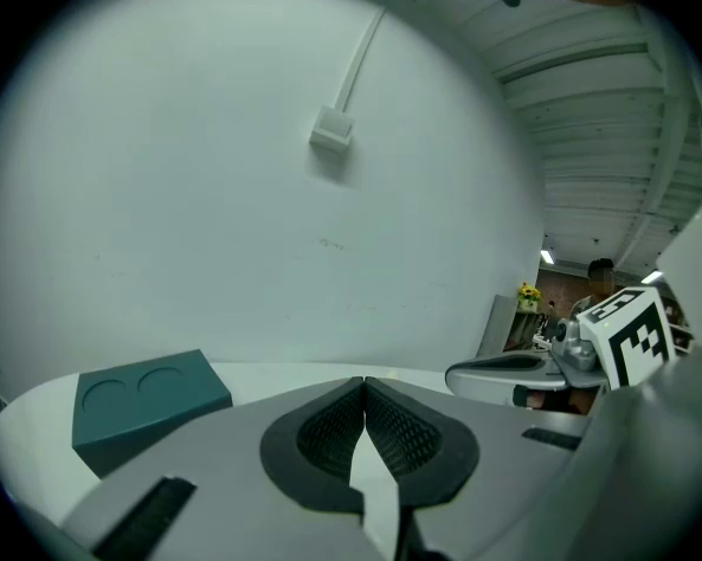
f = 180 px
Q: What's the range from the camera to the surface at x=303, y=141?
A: 36.1 cm.
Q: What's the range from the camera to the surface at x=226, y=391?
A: 22.2 cm.
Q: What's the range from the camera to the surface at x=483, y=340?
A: 84.5 cm.
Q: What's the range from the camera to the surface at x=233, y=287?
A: 36.3 cm.
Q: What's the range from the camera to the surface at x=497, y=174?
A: 67.8 cm.
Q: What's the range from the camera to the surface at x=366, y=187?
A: 44.3 cm.
